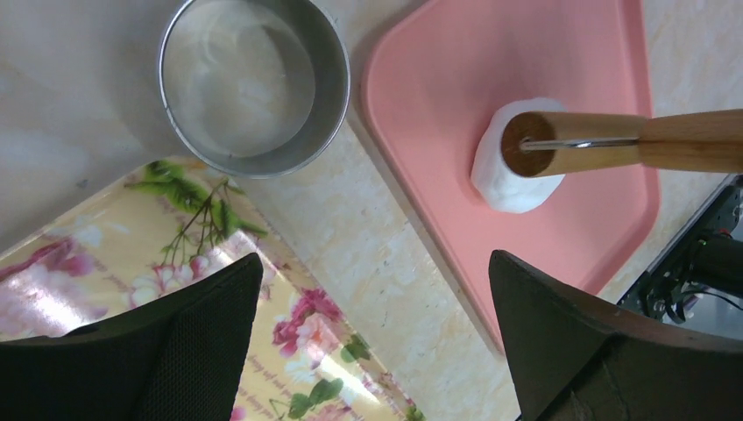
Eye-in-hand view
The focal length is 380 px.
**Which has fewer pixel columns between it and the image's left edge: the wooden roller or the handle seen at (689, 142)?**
The wooden roller.

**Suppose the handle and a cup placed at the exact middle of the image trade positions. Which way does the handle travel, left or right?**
Left.

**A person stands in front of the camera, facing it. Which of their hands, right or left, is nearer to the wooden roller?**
Left.

